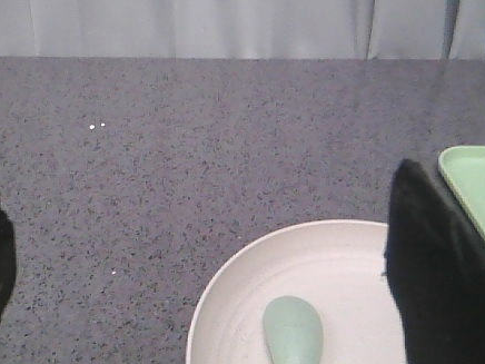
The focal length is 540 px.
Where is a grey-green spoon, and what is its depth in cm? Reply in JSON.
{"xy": [290, 322], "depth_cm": 33.5}
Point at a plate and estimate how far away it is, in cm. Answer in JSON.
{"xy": [325, 262], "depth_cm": 39.1}
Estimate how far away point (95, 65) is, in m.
0.707
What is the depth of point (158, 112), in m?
0.597
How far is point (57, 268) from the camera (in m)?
0.395
